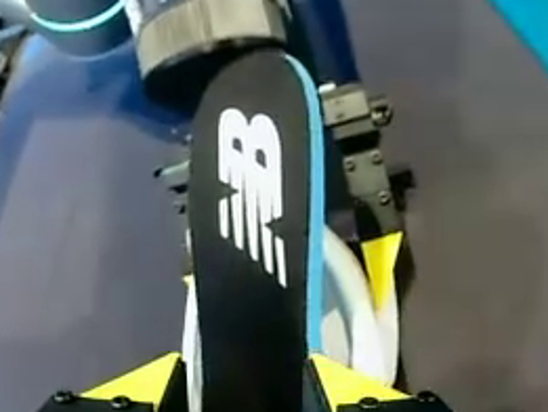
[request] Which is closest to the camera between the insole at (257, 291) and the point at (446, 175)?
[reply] insole at (257, 291)
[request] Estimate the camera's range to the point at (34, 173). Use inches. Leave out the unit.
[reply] 18.3
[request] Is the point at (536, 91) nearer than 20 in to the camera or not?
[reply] Yes
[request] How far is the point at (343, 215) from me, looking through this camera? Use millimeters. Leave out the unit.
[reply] 221
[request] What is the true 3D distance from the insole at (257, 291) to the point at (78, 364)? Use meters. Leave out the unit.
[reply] 0.242
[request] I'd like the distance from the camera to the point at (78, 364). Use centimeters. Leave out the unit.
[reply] 31.0
